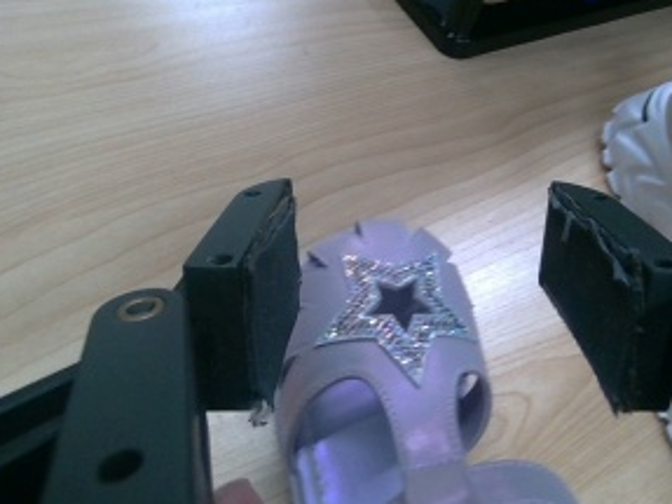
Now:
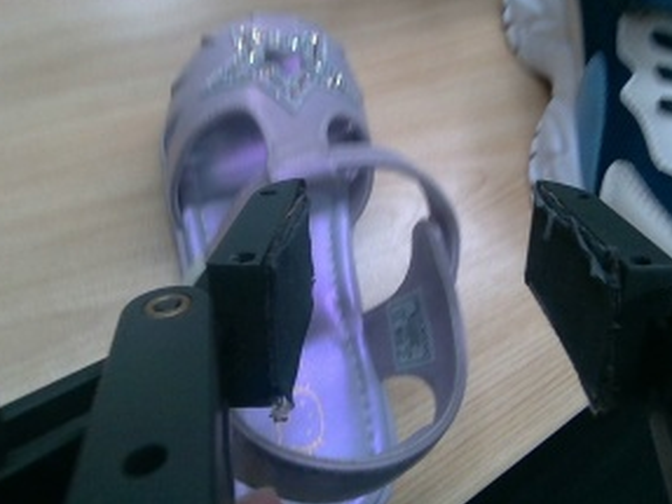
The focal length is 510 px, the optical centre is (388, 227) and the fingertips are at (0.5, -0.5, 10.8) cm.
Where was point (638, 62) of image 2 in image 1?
out of view
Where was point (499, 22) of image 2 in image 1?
[598, 160]
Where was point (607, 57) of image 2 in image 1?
out of view
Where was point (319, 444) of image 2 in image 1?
out of view
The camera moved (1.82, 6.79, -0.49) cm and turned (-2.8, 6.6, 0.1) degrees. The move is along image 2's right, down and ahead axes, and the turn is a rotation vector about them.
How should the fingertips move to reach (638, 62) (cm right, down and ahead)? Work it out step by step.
Same point in image 1: out of view, so can't triangulate
Depth: about 19.6 cm
Right of the camera = (x - centre x) * depth / focal length = (638 - 388) * 19.6 / 510 = 9.6 cm
Down from the camera = (y - centre y) * depth / focal length = (62 - 227) * 19.6 / 510 = -6.3 cm
Offset = (right, down, depth) - fingertips = (9.6, -6.3, 19.6) - (0.5, -0.5, 10.8) = (9.1, -5.8, 8.8) cm
Between the fingers? no
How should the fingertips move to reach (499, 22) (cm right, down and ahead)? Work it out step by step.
Same point in image 1: (598, 160)
Lens distortion: small
With the camera's turn undone = (598, 160) rotated by (2.8, -6.6, -0.1) degrees = (533, 137)
Shift in y = 137 - 22 = 115 px
Pixels from centre = 137 - 227 = -90 px
Depth = (focal length * move down - pixels from centre * move ahead) / shift = (510 * 6.79 - (-90) * (-0.49)) / 115 = (3462.9 - 44.1) / 115 = 3418.8 / 115 = 29.7 cm
Right of the camera = (x - centre x) * depth / focal length = (499 - 388) * 29.7 / 510 = 6.5 cm
Down from the camera = (y - centre y) * depth / focal length = (22 - 227) * 29.7 / 510 = -11.9 cm
Offset = (right, down, depth) - fingertips = (6.5, -11.9, 29.7) - (0.5, -0.5, 10.8) = (6.0, -11.4, 18.9) cm
Between the fingers? no
